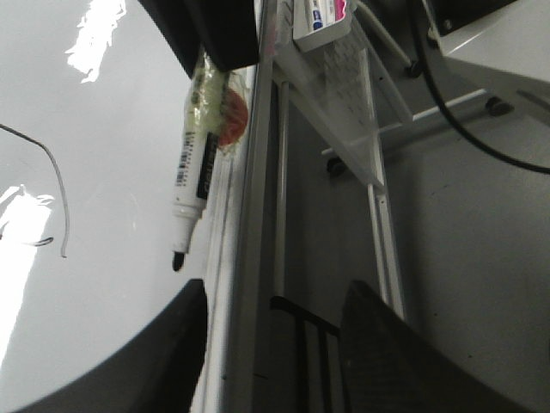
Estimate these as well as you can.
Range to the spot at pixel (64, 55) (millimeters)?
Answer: About 346 millimeters.
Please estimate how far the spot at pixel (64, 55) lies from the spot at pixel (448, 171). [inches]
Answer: The distance is about 40 inches.
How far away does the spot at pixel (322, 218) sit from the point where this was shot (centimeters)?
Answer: Approximately 128 centimeters.
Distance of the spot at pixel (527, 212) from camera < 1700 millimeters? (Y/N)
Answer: Y
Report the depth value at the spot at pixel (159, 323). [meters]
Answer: The depth is 0.09 meters.
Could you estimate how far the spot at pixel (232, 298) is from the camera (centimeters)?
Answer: 25 centimeters from the camera.
